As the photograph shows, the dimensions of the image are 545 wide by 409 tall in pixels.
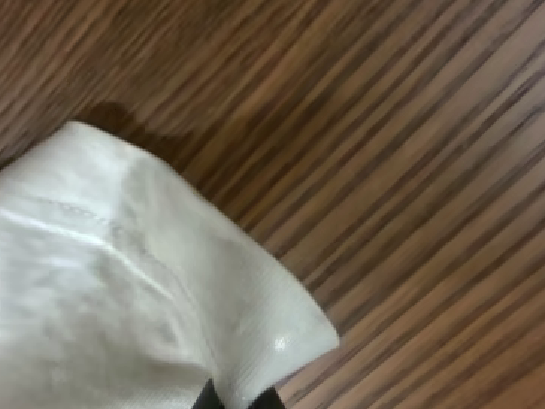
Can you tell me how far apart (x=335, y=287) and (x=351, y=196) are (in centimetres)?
2.5

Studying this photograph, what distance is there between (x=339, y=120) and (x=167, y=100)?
0.04 metres

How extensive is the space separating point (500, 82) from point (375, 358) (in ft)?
0.25

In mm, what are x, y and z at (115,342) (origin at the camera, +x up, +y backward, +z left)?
(-36, -123, 41)

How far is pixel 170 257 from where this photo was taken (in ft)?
0.38

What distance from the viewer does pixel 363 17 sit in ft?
0.35

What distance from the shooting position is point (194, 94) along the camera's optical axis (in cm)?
11.0

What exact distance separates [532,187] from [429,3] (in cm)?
4.9

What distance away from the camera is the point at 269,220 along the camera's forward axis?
0.12m

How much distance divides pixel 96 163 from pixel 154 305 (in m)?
0.04

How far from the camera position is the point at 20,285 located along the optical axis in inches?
4.62

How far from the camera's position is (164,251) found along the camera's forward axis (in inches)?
4.58

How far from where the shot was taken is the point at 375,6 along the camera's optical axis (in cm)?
10.5

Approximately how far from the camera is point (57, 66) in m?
0.11

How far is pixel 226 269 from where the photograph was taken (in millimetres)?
116

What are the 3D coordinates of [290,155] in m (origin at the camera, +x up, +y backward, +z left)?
(0.011, -0.115, -0.004)

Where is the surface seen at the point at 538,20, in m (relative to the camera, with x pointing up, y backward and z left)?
(0.039, -0.108, -0.056)
